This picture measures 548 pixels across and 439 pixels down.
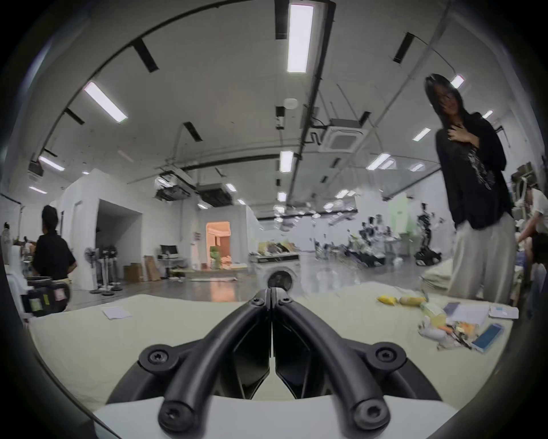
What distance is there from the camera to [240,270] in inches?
75.96

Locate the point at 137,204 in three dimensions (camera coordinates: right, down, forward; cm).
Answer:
(-457.8, -51.6, 417.9)

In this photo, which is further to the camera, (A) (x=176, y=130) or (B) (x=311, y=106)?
(A) (x=176, y=130)

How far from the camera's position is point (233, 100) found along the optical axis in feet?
13.09

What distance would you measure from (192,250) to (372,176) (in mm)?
8978

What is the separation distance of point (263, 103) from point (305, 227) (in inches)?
241.84

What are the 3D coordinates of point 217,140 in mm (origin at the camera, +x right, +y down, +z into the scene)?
(-2263, -3160, 5747)

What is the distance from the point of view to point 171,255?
5194 mm

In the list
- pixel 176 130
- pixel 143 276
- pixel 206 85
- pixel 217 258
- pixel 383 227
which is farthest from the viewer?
pixel 383 227

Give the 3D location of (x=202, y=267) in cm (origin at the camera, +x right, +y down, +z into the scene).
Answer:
(-96.6, 64.4, 197.9)

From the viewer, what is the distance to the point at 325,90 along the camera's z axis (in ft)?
12.30

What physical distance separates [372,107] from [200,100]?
5781 millimetres

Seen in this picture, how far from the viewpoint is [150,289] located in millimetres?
3199

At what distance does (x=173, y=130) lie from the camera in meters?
4.62

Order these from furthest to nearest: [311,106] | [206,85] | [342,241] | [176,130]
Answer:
[342,241] → [176,130] → [206,85] → [311,106]

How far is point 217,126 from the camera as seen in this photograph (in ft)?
16.33

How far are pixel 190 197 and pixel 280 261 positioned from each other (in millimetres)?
6112

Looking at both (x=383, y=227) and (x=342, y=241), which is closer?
(x=383, y=227)

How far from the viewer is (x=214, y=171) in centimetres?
790.4

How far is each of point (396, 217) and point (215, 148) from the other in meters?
7.51

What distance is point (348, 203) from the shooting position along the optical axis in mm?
8821

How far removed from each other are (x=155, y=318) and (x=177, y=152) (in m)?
7.26

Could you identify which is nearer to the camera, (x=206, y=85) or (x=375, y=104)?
(x=206, y=85)
